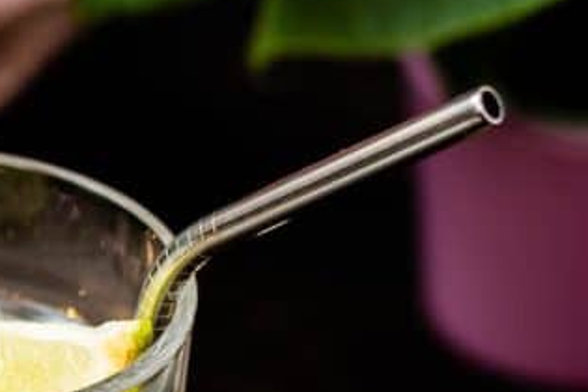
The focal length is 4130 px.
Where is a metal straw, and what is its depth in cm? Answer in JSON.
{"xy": [310, 189], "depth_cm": 61.5}
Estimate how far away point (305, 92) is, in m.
1.03
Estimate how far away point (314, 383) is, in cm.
90.8
